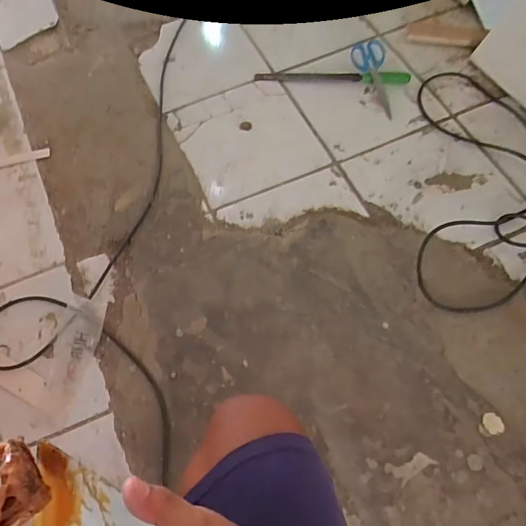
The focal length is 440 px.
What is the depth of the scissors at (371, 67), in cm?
107.6
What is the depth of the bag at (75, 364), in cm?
78.7
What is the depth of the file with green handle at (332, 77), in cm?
109.8
